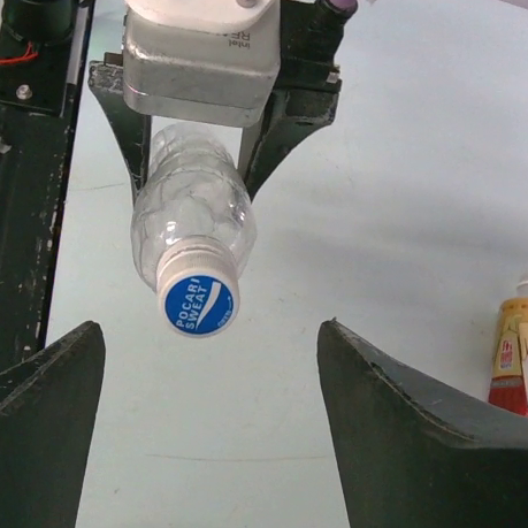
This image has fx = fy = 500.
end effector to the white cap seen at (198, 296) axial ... 2.3 cm
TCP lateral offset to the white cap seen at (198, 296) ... 0.4 cm left
